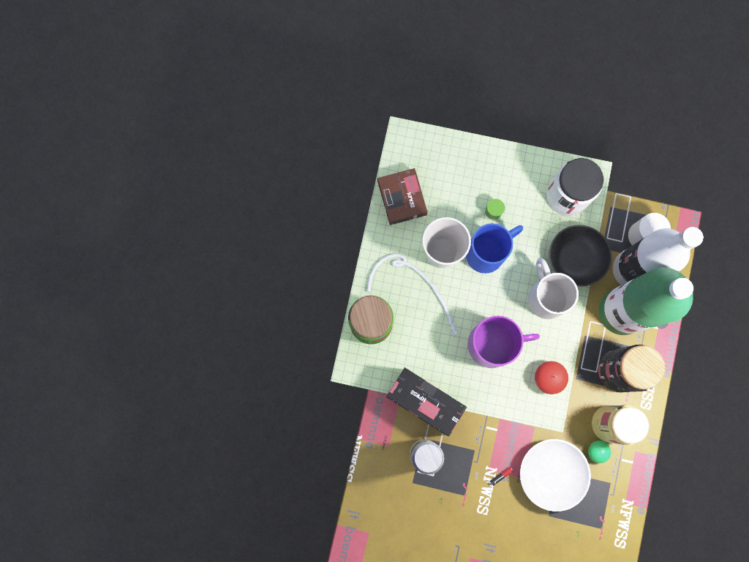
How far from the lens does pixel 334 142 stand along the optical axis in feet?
7.49

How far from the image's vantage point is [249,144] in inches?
89.94

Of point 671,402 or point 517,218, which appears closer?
point 517,218

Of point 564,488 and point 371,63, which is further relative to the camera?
point 371,63

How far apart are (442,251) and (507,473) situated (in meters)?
0.42

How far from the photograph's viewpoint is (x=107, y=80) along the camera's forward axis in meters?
2.31

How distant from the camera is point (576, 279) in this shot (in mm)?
1539

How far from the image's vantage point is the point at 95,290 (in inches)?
87.67

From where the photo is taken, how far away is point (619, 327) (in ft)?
4.82

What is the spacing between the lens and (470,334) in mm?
1508

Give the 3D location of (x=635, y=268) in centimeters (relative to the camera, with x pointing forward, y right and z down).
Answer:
(142.7, 44.8, -2.2)

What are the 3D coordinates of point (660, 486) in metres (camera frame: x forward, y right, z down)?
(2.143, 0.736, 0.527)

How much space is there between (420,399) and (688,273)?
56.1 centimetres

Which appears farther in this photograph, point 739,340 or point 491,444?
point 739,340

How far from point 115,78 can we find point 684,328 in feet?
5.54

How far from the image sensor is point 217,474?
215.4 centimetres

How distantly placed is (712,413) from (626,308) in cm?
96.8

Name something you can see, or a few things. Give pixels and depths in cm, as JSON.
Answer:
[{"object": "jar", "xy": [620, 424], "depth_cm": 138.0}, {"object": "battery", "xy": [501, 476], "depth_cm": 148.9}]
